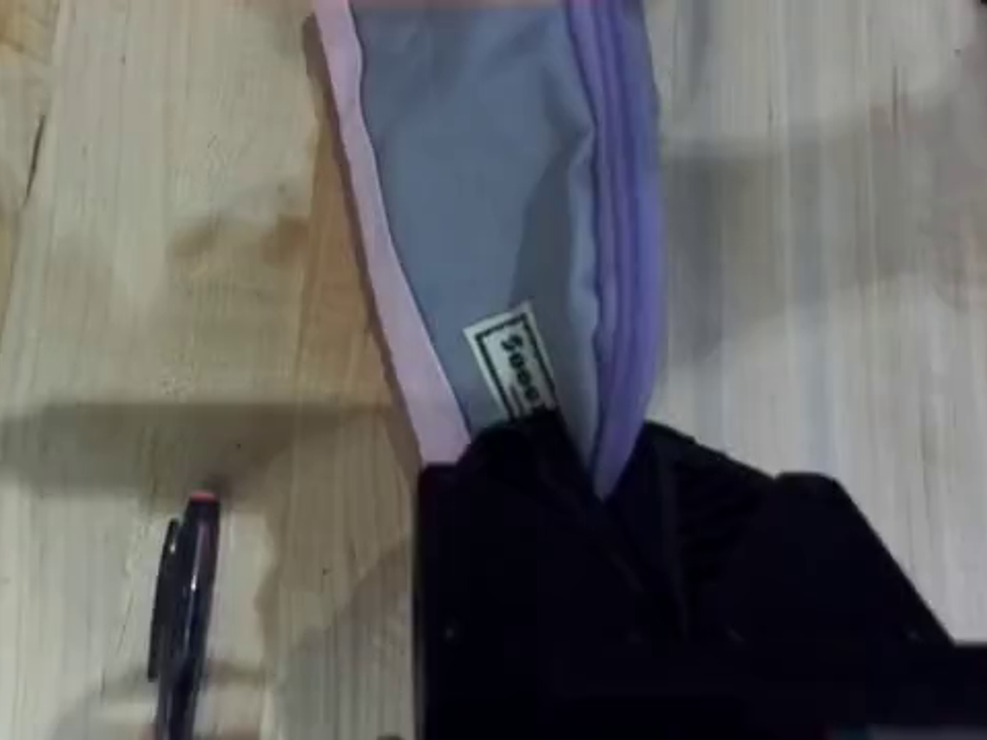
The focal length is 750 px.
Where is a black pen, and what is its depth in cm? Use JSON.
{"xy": [188, 566], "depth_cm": 22.6}
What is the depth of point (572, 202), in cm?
17.6
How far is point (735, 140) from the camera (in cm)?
30.1
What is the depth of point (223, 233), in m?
0.252
